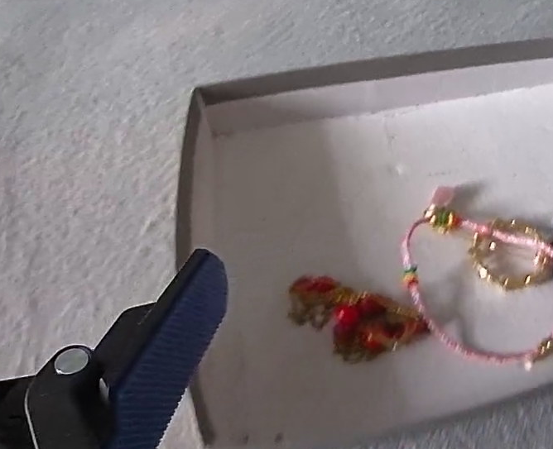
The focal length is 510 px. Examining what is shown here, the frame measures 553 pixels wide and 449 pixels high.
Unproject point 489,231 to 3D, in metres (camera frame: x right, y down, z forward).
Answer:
(0.098, 0.006, 0.225)

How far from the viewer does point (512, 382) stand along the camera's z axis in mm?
191

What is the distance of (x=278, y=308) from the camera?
0.230 metres

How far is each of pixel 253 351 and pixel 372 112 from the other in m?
0.157

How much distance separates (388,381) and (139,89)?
0.811ft

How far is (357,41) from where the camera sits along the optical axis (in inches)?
13.59

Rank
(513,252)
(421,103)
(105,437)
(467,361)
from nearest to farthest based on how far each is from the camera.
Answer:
1. (105,437)
2. (467,361)
3. (513,252)
4. (421,103)

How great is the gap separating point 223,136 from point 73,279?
12.0 centimetres

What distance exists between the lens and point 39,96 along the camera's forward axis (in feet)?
1.120

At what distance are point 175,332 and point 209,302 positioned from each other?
0.66 inches

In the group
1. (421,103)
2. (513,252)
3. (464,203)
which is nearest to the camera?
(513,252)

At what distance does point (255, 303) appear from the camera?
0.233m

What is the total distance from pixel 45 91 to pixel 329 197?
231 millimetres

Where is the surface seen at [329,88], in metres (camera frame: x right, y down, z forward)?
(0.029, -0.076, 0.278)

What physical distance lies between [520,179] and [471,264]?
62mm

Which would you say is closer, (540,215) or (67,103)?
(540,215)

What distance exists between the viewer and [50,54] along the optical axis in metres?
0.373

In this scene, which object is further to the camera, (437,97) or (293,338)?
(437,97)

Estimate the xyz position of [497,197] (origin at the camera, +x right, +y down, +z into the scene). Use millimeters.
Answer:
(113, -12, 245)

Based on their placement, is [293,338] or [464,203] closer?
[293,338]

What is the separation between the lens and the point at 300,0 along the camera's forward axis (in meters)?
0.387

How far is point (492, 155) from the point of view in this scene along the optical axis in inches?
10.31

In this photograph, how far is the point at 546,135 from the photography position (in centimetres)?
26.3
